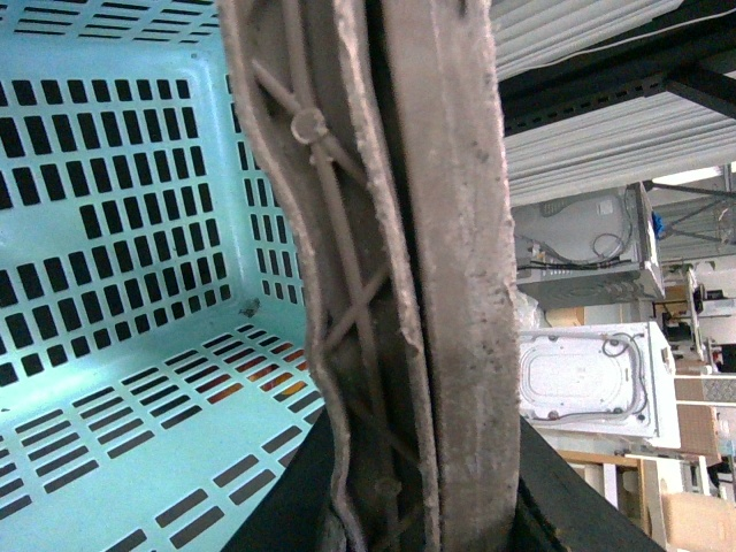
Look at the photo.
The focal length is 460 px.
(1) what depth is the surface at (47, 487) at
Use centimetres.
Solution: 22.9 centimetres
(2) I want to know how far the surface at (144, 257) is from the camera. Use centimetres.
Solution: 31.5 centimetres
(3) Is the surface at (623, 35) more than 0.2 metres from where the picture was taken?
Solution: Yes
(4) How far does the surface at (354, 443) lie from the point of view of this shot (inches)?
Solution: 2.8 inches
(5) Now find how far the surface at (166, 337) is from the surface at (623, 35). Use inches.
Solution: 26.2 inches
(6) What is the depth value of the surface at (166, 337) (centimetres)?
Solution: 33.4 centimetres
